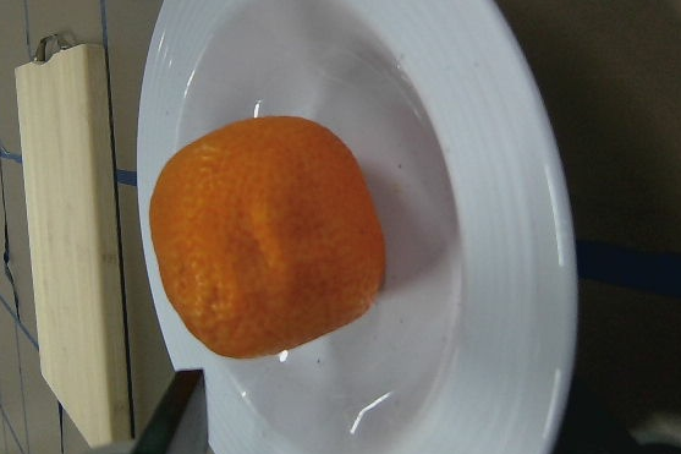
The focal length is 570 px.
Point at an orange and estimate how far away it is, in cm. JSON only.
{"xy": [267, 234], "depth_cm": 14.8}
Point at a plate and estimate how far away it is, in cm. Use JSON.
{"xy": [318, 4], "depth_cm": 17.5}
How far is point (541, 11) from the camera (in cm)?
14.2
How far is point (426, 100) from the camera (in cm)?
14.0
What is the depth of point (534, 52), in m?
0.145
